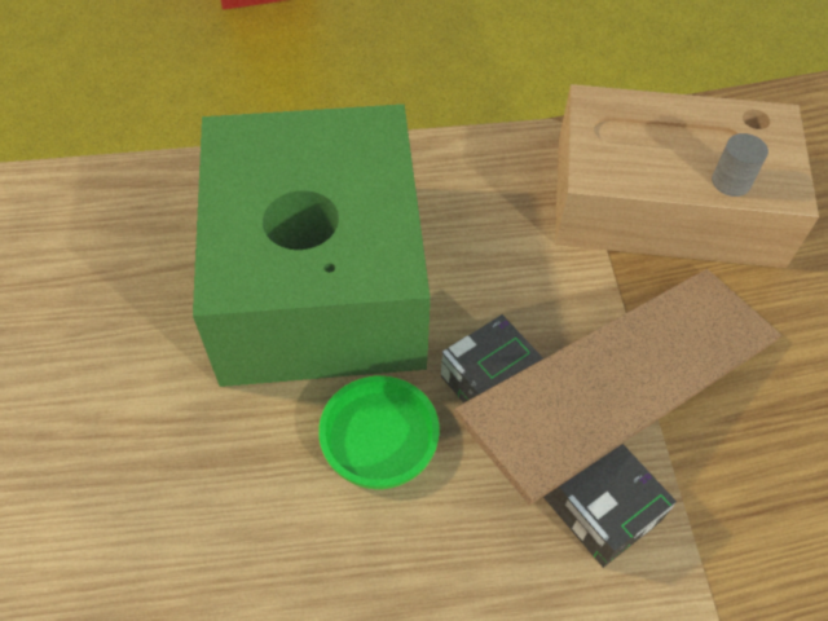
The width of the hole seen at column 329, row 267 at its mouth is 6mm.
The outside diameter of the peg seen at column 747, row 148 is 23mm.
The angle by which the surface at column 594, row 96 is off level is 0 degrees.
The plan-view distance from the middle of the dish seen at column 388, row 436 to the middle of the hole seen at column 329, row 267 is 66mm.
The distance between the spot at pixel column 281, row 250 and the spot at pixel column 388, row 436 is 117mm.
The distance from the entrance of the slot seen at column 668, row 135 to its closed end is 3mm.
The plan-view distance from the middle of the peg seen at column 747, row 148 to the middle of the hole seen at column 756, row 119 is 58mm.
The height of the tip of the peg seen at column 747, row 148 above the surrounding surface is 29mm.
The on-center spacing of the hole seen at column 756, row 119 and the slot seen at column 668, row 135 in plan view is 59mm.
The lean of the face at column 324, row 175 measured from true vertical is 90 degrees.
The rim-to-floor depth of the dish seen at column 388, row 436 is 10mm.
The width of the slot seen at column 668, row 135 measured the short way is 23mm.
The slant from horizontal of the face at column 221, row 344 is 90 degrees.
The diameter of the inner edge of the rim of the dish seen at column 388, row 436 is 58mm.
